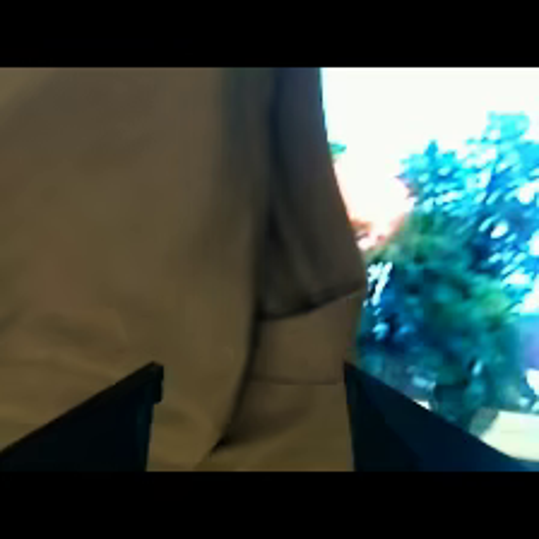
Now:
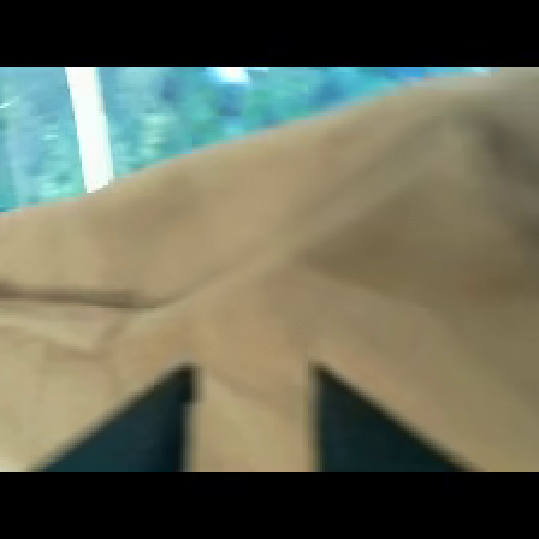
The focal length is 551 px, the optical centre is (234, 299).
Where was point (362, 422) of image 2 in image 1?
on the gripper
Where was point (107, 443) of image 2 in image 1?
on the gripper
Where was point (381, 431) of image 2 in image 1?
on the gripper
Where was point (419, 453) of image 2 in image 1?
on the gripper
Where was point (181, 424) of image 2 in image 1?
on the gripper
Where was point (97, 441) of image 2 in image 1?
on the gripper
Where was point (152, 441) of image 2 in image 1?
on the gripper
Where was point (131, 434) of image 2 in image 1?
on the gripper
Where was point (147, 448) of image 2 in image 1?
on the gripper
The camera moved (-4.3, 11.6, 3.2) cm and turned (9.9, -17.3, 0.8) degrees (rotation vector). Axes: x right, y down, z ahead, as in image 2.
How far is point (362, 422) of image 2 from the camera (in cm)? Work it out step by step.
Same point in image 1: it moves with the camera, so can't triangulate
Depth ≈ 12.4 cm
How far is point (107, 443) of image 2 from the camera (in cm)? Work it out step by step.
Same point in image 1: it moves with the camera, so can't triangulate
Depth ≈ 11.1 cm
